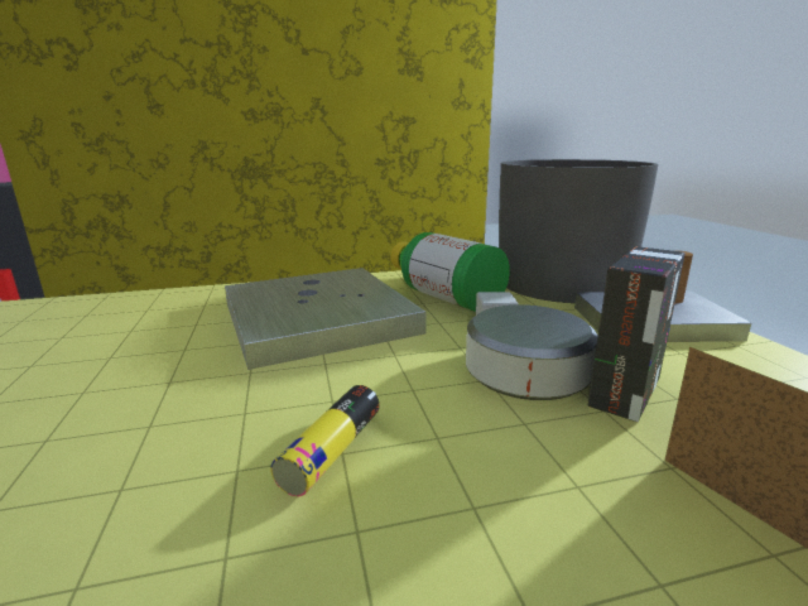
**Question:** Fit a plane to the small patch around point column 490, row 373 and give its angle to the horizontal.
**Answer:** 90°

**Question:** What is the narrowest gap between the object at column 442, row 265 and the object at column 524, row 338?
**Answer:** 6 centimeters

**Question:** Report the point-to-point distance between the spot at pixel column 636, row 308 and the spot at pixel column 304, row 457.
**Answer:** 19 centimeters

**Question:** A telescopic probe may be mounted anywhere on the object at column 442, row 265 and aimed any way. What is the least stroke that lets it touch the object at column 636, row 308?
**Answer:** 13 centimeters

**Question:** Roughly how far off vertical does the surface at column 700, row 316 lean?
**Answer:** 90°

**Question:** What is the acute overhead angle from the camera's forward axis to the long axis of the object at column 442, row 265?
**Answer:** 39°

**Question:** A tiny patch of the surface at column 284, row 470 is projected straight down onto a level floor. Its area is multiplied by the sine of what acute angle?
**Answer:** 0°

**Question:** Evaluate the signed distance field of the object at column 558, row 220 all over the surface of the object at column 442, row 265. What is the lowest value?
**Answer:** 3 centimeters

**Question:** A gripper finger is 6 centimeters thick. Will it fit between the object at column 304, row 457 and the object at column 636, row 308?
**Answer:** Yes

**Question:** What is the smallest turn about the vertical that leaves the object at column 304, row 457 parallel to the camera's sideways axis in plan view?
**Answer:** 66°

